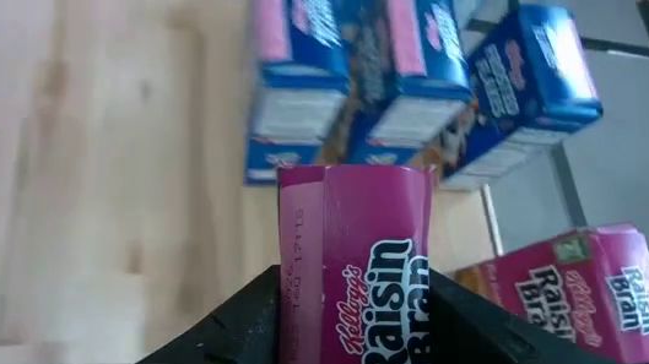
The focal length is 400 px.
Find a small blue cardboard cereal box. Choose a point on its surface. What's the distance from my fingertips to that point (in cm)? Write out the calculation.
Where the fingertips would meet: pixel (357, 286), depth: about 10.9 cm
Small blue cardboard cereal box: pixel (535, 104), depth: about 21.6 cm
Ahead = object depth - fingertip depth = 21.6 - 10.9 = 10.7 cm
Right of the fingertips: about 10.8 cm
Down from the fingertips: about -8.1 cm
Straight-line distance = sqrt(ahead^2 + right^2 + down^2) = sqrt(10.7^2 + 10.8^2 + (-8.1)^2) = 17.2 cm
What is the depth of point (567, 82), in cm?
21.4
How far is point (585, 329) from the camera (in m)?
0.188
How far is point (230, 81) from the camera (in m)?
0.355
